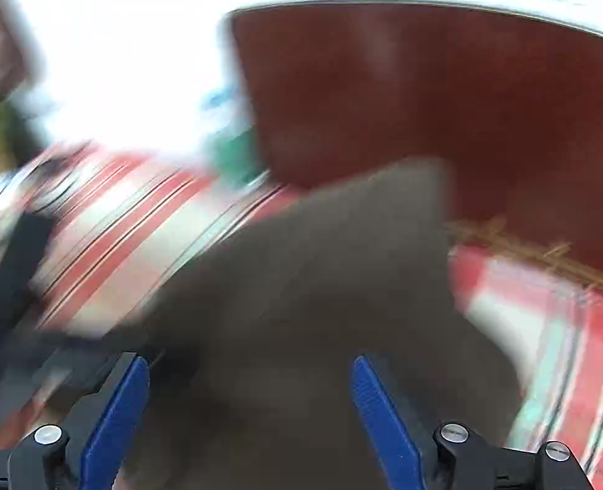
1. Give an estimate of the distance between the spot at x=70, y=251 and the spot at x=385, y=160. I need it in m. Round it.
That's roughly 0.44 metres.
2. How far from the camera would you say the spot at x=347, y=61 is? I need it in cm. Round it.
34 centimetres or so.
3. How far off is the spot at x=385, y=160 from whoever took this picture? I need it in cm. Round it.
Estimated at 39 centimetres.
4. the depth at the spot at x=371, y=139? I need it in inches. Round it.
15 inches.
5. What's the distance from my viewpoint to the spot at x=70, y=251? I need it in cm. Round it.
It's about 47 centimetres away.
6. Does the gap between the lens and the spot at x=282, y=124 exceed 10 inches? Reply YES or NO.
YES
